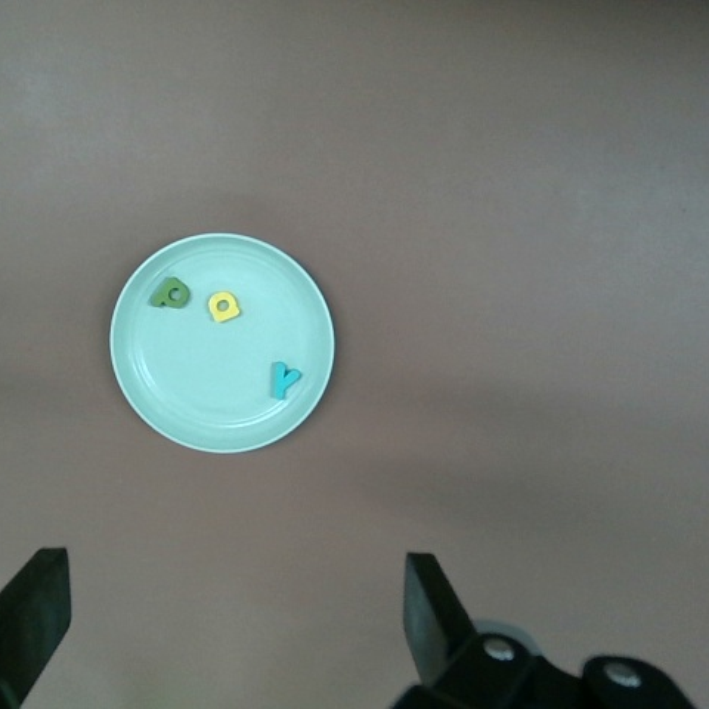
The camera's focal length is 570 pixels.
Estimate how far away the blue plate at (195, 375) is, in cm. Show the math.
Physical size ≈ 19.8 cm
Edge pixels: (111, 343), (333, 343)
Size in the image = 333 − 111 = 222 px
Distance from the camera = focal length × physical size ÷ size in the image = 570 × 19.8 ÷ 222 = 50.8 cm
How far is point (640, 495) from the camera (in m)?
0.553
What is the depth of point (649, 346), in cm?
52.3
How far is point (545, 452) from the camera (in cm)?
54.7
